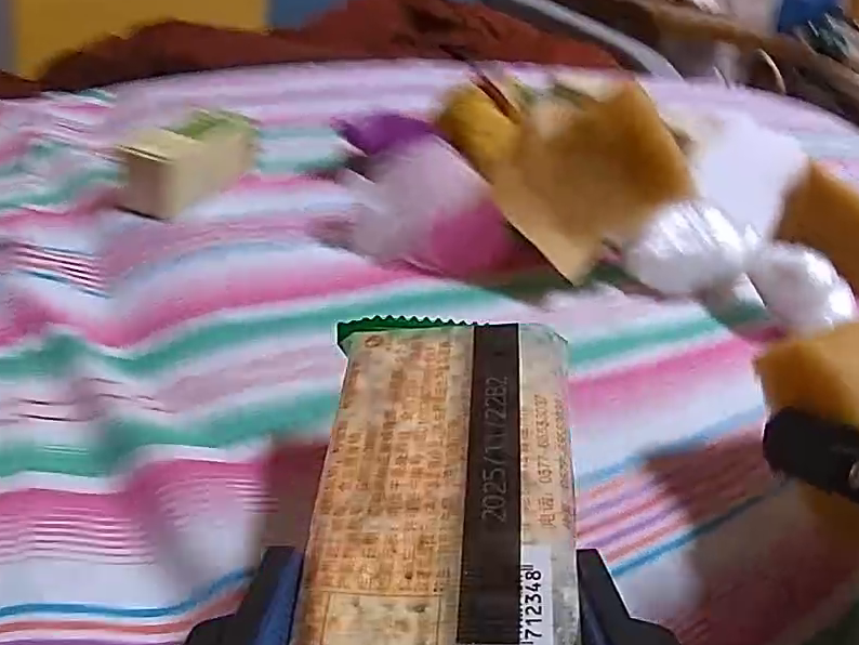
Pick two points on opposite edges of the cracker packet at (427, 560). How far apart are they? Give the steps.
Real span ≈ 4.6 cm
Edges: (302, 558), (576, 564)
Span in pixels = sqrt((576 - 302)^2 + (564 - 558)^2) = 274 px
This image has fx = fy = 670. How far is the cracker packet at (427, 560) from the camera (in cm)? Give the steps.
Distance = focal length * real span / span in pixels = 670 * 4.6 / 274 = 11.2 cm
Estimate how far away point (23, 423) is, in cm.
17.8
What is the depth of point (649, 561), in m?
0.17
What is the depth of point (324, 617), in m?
0.10
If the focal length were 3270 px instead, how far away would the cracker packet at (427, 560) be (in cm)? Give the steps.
Distance = focal length * real span / span in pixels = 3270 * 4.6 / 274 = 54.9 cm
